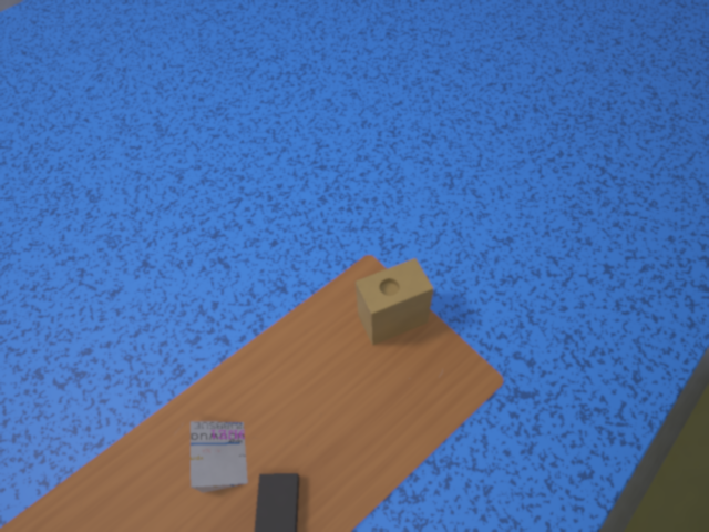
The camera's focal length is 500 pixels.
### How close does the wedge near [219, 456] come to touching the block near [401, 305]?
~14.4 cm

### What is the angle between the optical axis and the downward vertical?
~32 deg

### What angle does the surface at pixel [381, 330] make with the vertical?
~0 deg

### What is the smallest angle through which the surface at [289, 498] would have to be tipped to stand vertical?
~89 deg

